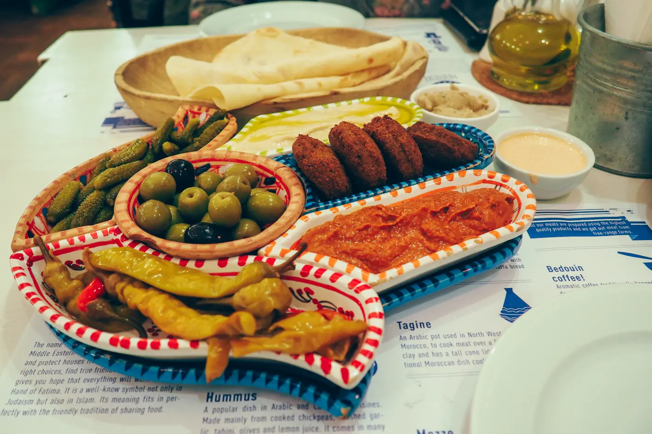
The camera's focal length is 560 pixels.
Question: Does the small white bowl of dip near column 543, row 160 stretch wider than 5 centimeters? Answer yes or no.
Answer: yes

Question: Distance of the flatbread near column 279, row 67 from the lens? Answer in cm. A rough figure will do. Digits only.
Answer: 56

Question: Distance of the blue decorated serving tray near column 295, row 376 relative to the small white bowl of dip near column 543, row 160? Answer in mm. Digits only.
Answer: 278

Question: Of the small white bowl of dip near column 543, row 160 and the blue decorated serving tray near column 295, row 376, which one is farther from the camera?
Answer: small white bowl of dip

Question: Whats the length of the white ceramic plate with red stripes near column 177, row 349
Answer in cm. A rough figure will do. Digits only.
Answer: 21

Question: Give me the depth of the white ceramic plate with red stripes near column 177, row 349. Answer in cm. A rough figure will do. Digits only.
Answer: 29

